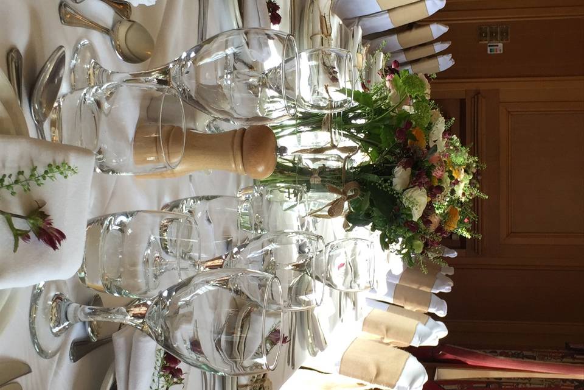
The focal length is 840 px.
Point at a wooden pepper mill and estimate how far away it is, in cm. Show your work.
Location: (210, 151)
Endpoints: (134, 148), (275, 152)
Size in pixels = sqrt((275 - 134)**2 + (152 - 148)**2) = 141 px
Actual size ~ 12.2 cm
Depth = focal length * actual size / size in pixels = 840 * 12.2 / 141 = 72.7 cm
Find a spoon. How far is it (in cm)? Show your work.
Location: (47, 89)
Endpoints: (38, 136), (59, 46)
Size in pixels = sqrt((59 - 38)**2 + (136 - 46)**2) = 92 px
Actual size ~ 6.9 cm
Depth = focal length * actual size / size in pixels = 840 * 6.9 / 92 = 63.0 cm
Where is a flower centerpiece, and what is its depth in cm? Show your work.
Location: (395, 167)
Endpoints: (317, 114), (465, 236)
Size in pixels = sqrt((465 - 317)**2 + (236 - 114)**2) = 192 px
Actual size ~ 23.6 cm
Depth = focal length * actual size / size in pixels = 840 * 23.6 / 192 = 103.2 cm
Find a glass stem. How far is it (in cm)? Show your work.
Location: (94, 313)
Endpoints: (50, 313), (145, 314)
Size in pixels = sqrt((145 - 50)**2 + (314 - 313)**2) = 95 px
Actual size ~ 7.3 cm
Depth = focal length * actual size / size in pixels = 840 * 7.3 / 95 = 64.5 cm
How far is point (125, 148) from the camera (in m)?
0.632
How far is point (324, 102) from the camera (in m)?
0.815
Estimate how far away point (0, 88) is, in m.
0.569
